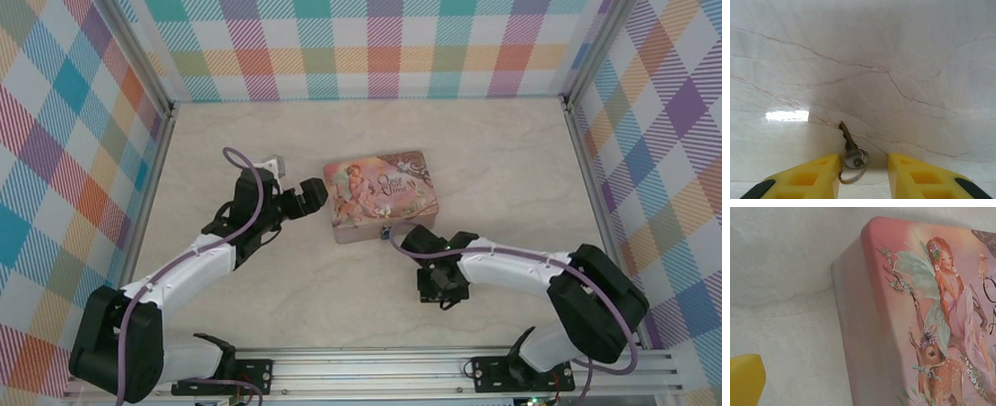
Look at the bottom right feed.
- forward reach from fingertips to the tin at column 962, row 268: 0.143m.
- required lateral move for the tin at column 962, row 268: Right.
